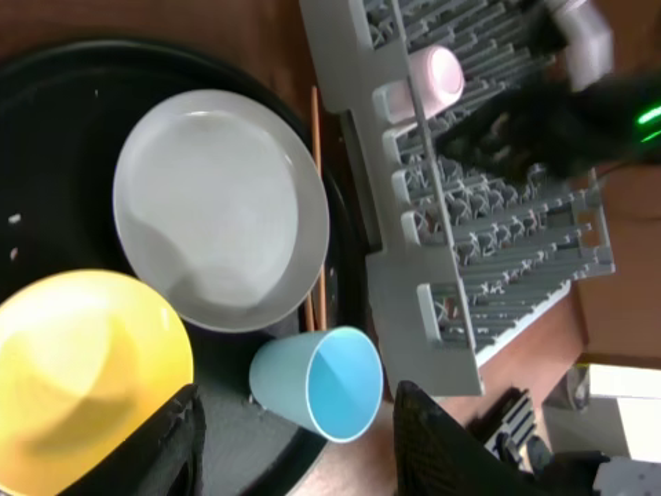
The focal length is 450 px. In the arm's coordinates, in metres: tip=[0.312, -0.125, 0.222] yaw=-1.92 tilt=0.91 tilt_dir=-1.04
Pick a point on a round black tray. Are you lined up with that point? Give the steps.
Round black tray: pixel (8, 152)
Spot straight below the gripper: (58, 360)
Error right in the image ≈ -0.041 m
Error up in the image ≈ 0.122 m
Image right, in the arm's axes = (cos(yaw), sin(yaw)) = (cos(-1.92), sin(-1.92)) = (-0.342, -0.940)
Image up, in the arm's axes = (-sin(yaw), cos(yaw)) = (0.940, -0.342)
Move = error right × image right + error up × image up = -0.041 × (-0.342, -0.940) + 0.122 × (0.940, -0.342) = (0.129, -0.003) m
New position = tip + move = (0.312, -0.125) + (0.129, -0.003) = (0.441, -0.128) m
Distance to move = √(0.129² + (-0.003)²) = 0.129 m
Lined up (within 0.02 m)? 0.129 ≥ 0.02, so no
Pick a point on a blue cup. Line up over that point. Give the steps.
Blue cup: pixel (343, 385)
Spot straight below the gripper: (58, 360)
Error right in the image ≈ 0.192 m
Error up in the image ≈ -0.019 m
Image right, in the arm's axes = (cos(yaw), sin(yaw)) = (cos(-1.92), sin(-1.92)) = (-0.342, -0.940)
Image up, in the arm's axes = (-sin(yaw), cos(yaw)) = (0.940, -0.342)
Move = error right × image right + error up × image up = 0.192 × (-0.342, -0.940) + (-0.019) × (0.940, -0.342) = (-0.084, -0.174) m
New position = tip + move = (0.312, -0.125) + (-0.084, -0.174) = (0.228, -0.299) m
Distance to move = √((-0.084)² + (-0.174)²) = 0.193 m
Lined up before the move (within 0.02 m)? 0.193 ≥ 0.02, so no
